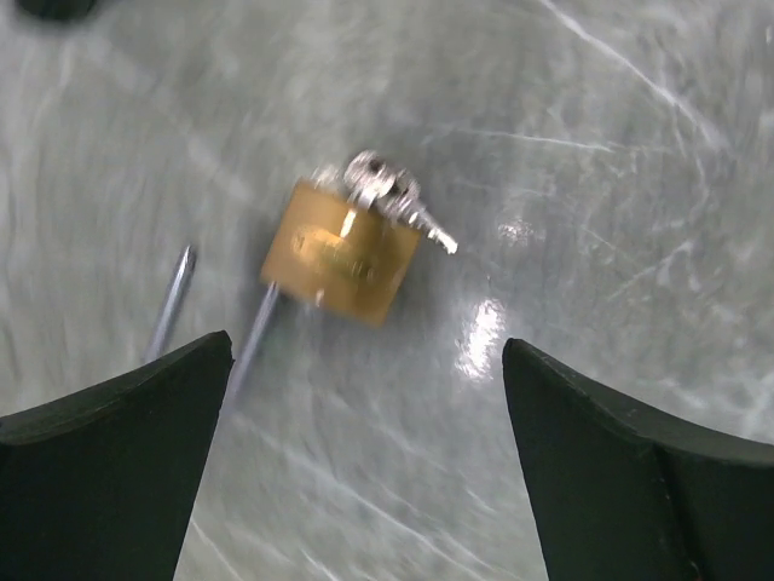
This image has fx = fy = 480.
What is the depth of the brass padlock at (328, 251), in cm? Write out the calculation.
Physical size: about 5.6 cm
Edges: (278, 229), (400, 282)
Size in the image = sqrt((400 - 278)^2 + (282 - 229)^2) = 133 px
Depth = focal length * physical size / size in the image = 480 * 5.6 / 133 = 20.2 cm
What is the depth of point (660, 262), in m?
0.22
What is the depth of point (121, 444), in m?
0.09
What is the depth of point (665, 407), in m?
0.23
